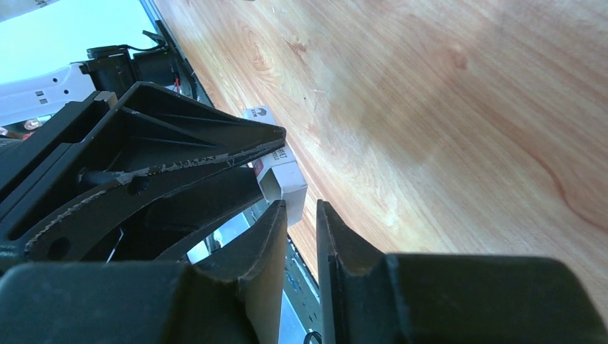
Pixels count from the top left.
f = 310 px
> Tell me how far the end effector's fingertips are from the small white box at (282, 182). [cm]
1.4
